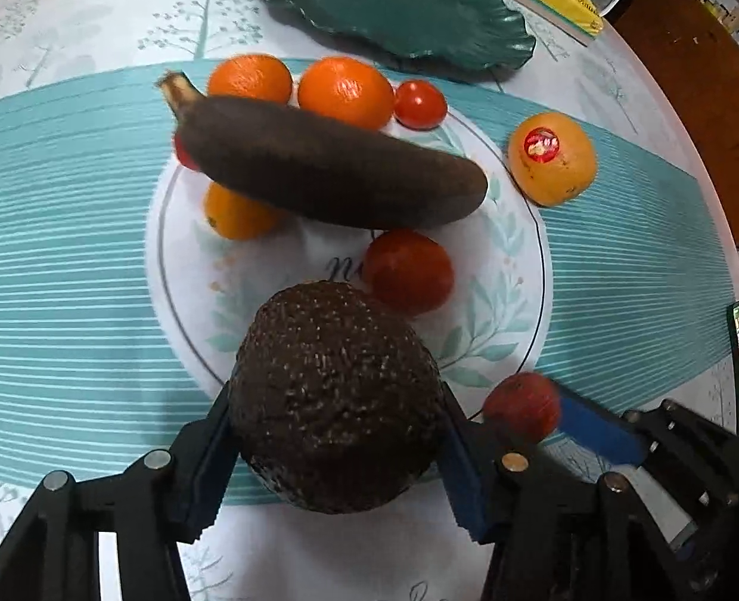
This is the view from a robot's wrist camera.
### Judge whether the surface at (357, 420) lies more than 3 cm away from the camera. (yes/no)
yes

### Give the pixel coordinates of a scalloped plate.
(386, 0)

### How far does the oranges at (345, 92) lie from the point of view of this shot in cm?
~13.9 cm

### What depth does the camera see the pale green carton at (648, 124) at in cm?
No pale green carton in view, so I can't say.

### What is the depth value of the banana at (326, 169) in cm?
~10.5 cm

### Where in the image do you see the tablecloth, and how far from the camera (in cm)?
(34, 226), 11.7 cm

